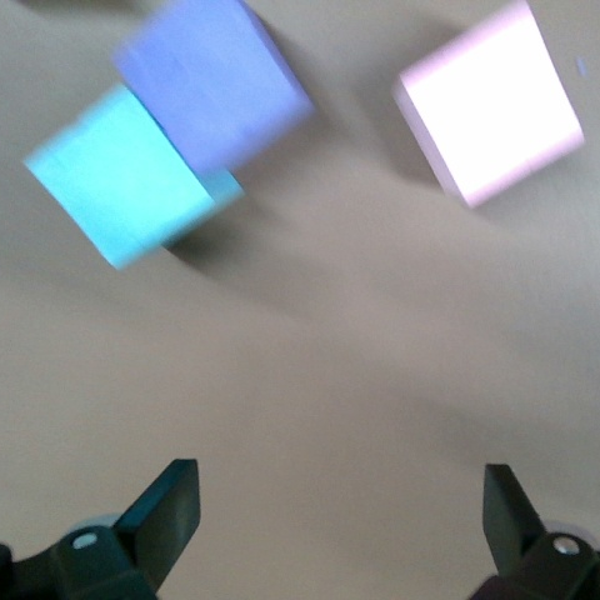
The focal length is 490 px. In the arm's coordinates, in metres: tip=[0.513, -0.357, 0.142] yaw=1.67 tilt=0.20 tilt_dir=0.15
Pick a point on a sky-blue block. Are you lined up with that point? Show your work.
Sky-blue block: pixel (111, 168)
Going straight down, the gripper lands at: (353, 337)
Gap right in the image ≈ -0.106 m
Gap up in the image ≈ 0.106 m
Image right, in the arm's axes = (cos(yaw), sin(yaw)) = (cos(1.67), sin(1.67)) = (-0.099, 0.995)
Image up, in the arm's axes = (-sin(yaw), cos(yaw)) = (-0.995, -0.099)
Move = gap right × image right + gap up × image up = -0.106 × (-0.099, 0.995) + 0.106 × (-0.995, -0.099) = (-0.095, -0.116) m
Goal = tip + move = (0.513, -0.357) + (-0.095, -0.116) = (0.418, -0.473) m
Length of the move = √((-0.095)² + (-0.116)²) = 0.150 m
Lined up (within 0.02 m)? 0.150 ≥ 0.02, so no
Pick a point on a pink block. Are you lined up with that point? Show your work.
Pink block: pixel (486, 109)
Going straight down, the gripper lands at: (353, 337)
Gap right in the image ≈ 0.063 m
Gap up in the image ≈ 0.127 m
Image right, in the arm's axes = (cos(yaw), sin(yaw)) = (cos(1.67), sin(1.67)) = (-0.099, 0.995)
Image up, in the arm's axes = (-sin(yaw), cos(yaw)) = (-0.995, -0.099)
Move = gap right × image right + gap up × image up = 0.063 × (-0.099, 0.995) + 0.127 × (-0.995, -0.099) = (-0.133, 0.050) m
Goal = tip + move = (0.513, -0.357) + (-0.133, 0.050) = (0.380, -0.307) m
Length of the move = √((-0.133)² + 0.050²) = 0.142 m
Lined up (within 0.02 m)? 0.142 ≥ 0.02, so no
